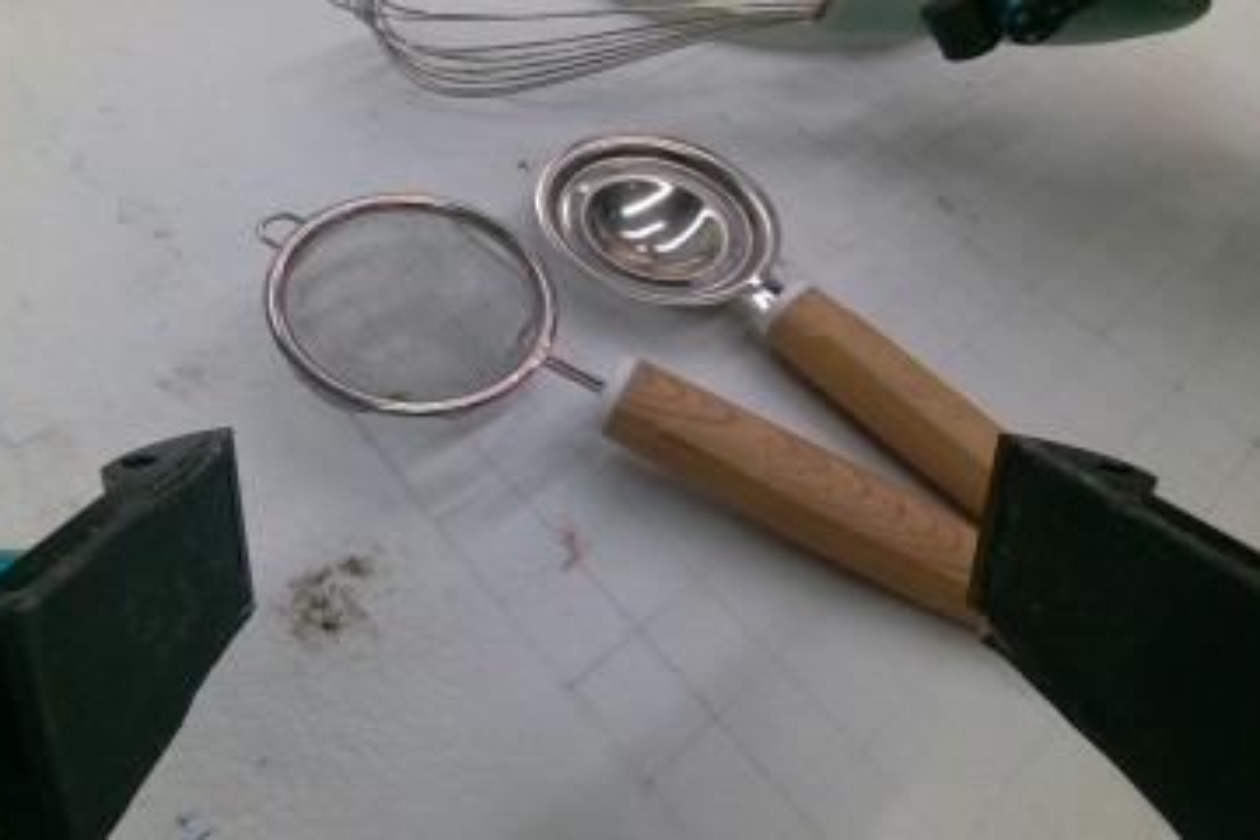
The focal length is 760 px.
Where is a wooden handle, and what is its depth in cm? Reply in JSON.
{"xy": [785, 481], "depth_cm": 16.7}
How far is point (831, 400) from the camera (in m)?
0.21
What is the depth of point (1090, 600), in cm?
7.7
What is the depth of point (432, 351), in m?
0.21
